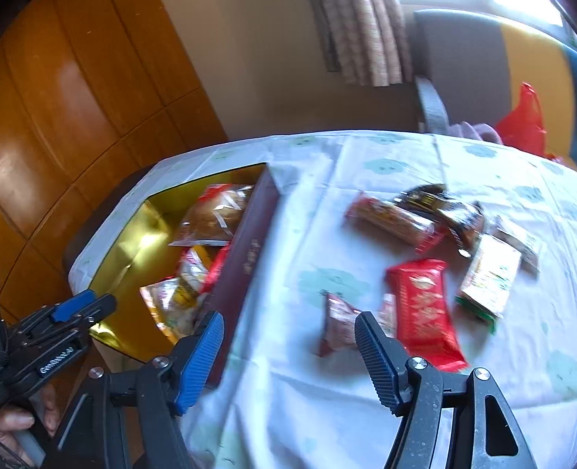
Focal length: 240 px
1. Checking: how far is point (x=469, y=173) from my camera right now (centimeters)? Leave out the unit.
26.9
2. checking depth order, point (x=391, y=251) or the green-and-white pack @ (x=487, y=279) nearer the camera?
green-and-white pack @ (x=487, y=279)
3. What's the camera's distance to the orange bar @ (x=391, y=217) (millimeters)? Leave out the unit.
230
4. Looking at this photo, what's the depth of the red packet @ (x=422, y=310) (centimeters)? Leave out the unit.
16.2
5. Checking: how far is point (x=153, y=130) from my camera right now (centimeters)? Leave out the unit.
122.9
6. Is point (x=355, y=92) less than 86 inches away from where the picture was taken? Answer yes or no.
Yes.
